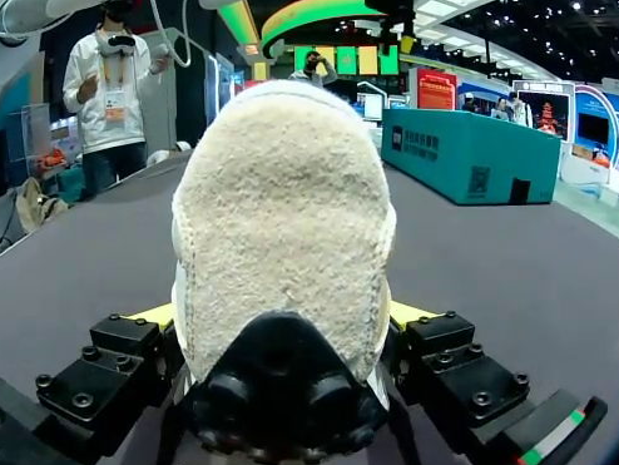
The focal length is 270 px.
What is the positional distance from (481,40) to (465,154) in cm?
823.0

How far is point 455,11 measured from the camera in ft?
13.161

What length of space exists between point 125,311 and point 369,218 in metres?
0.169

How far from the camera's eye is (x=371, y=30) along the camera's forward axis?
5480 millimetres

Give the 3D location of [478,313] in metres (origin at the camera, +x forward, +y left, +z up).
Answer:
(0.154, -0.120, -0.060)

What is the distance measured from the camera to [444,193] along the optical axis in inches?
15.60

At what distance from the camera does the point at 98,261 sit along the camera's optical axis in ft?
0.623

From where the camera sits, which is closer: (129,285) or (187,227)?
(187,227)

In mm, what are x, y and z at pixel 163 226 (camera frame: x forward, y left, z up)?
(269, 164, 4)

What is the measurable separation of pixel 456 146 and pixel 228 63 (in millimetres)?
7335

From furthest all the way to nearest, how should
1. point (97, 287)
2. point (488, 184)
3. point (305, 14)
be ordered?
point (305, 14) → point (488, 184) → point (97, 287)

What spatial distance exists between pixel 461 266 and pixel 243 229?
21.9 cm

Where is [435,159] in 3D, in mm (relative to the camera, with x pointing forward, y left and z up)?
(415, -222, 120)

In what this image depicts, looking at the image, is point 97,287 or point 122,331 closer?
point 122,331

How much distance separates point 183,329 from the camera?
0.204ft

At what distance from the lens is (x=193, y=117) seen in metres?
4.774

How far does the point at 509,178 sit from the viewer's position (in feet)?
1.139

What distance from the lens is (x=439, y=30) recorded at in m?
5.130

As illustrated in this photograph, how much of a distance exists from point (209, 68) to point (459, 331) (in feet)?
22.365

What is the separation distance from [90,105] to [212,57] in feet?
19.743

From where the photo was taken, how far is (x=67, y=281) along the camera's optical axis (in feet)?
0.508

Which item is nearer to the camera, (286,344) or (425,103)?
(286,344)

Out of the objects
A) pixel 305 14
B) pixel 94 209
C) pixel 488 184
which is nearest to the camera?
pixel 94 209
